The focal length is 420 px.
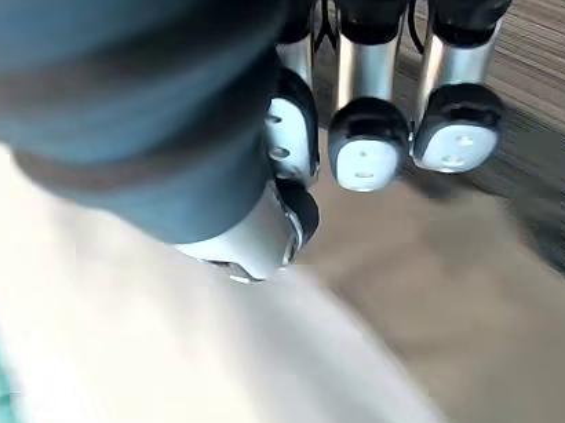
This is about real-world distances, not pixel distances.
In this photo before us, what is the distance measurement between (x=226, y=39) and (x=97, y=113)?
0.020 metres

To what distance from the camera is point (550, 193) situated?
54.6cm

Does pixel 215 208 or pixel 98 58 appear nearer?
pixel 98 58

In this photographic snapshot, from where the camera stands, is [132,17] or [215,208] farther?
[215,208]

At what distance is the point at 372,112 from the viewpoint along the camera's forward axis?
0.120 meters

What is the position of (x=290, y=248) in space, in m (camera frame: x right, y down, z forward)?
(0.003, 0.012, 0.137)

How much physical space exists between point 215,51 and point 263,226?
0.216ft

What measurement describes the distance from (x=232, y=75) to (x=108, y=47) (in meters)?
0.016

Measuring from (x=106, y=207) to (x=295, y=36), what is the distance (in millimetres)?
61

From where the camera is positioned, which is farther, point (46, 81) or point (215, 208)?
point (215, 208)

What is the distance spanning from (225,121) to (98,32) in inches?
0.84

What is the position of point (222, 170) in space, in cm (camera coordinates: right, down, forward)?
(-1.0, -0.7, 7.6)

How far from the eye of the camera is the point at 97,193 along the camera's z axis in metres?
0.074

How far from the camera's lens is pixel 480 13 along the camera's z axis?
8.4cm

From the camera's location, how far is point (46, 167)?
0.072 m

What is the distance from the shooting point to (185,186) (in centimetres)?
7.5

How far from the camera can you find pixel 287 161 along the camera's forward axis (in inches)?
5.40

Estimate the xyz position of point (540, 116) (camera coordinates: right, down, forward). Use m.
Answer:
(0.351, -0.130, 0.539)

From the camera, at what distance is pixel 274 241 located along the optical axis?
0.127 m

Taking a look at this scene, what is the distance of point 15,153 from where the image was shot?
0.073 metres

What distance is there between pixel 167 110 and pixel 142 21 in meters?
0.013
